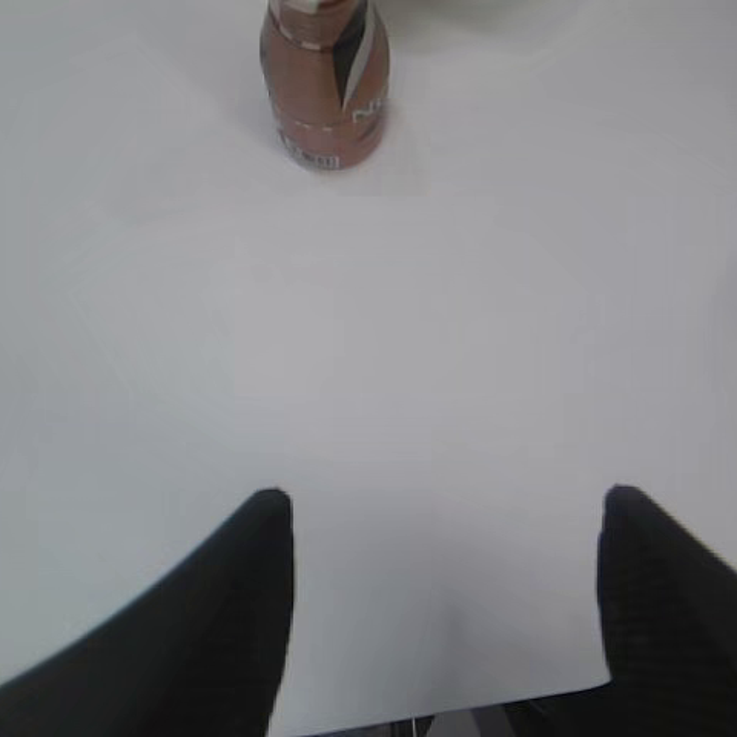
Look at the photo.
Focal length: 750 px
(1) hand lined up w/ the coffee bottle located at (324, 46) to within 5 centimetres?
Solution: no
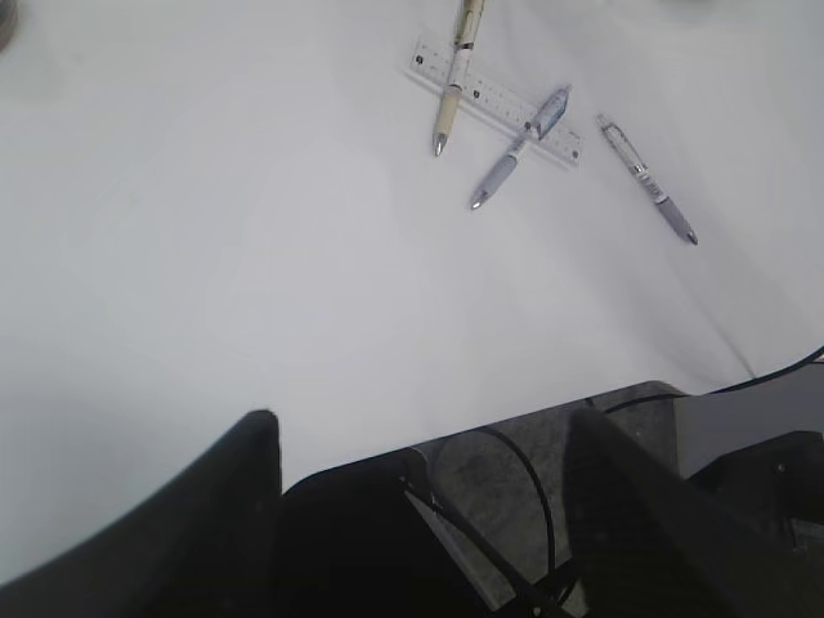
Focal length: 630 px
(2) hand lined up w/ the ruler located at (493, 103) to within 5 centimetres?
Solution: no
